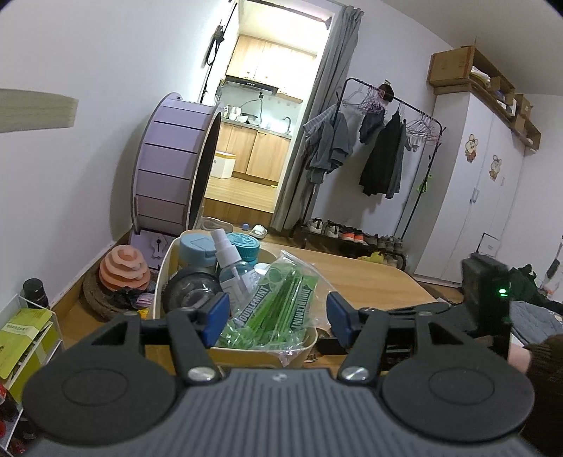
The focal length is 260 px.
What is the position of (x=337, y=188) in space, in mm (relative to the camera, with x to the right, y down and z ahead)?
(511, -403, 2243)

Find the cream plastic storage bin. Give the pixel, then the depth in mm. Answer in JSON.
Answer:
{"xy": [246, 354], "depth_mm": 171}

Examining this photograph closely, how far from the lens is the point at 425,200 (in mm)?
2131

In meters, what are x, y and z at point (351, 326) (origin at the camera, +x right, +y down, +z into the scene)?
(0.031, 0.039, 0.105)

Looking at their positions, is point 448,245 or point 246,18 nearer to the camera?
point 448,245

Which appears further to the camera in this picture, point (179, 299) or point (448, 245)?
point (448, 245)

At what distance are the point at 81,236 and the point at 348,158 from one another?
2.046 m

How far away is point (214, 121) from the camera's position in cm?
145.6

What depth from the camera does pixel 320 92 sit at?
1.926m

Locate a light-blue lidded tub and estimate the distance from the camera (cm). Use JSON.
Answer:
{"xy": [197, 250], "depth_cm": 28.2}

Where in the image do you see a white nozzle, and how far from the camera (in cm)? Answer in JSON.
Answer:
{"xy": [226, 250], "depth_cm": 25.9}

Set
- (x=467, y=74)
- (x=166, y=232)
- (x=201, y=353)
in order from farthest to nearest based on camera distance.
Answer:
(x=467, y=74) > (x=166, y=232) > (x=201, y=353)

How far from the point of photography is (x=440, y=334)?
0.078 metres

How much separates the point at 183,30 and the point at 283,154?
2535mm

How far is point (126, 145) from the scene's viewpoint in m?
1.047

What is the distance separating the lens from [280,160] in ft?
11.763

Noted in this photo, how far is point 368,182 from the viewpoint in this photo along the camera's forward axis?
6.884 feet

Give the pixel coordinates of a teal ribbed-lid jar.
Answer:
(244,246)

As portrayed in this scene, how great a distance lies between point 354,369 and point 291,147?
2242mm

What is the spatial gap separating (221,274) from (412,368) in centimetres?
22.3

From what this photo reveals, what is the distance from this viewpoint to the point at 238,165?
11.769ft
